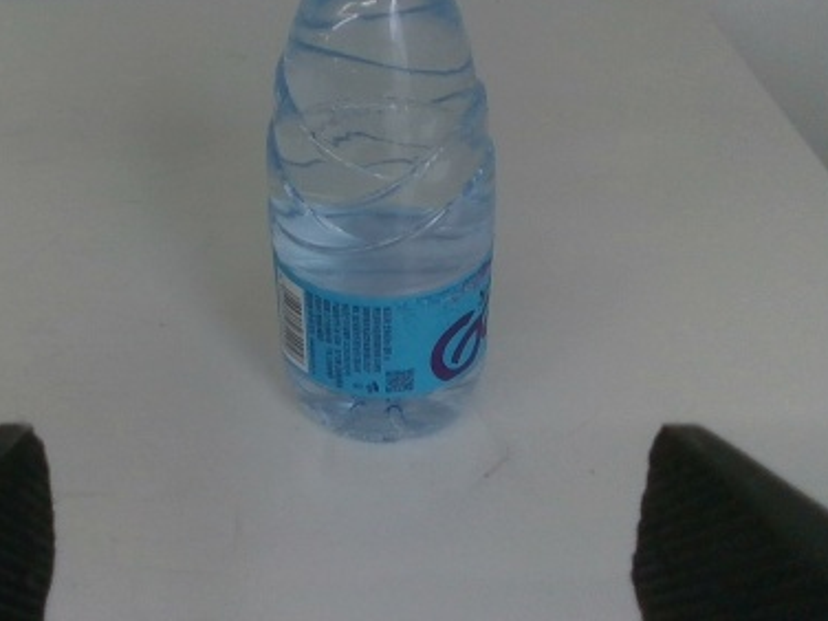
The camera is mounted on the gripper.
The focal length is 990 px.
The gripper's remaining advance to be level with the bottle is 14 centimetres.
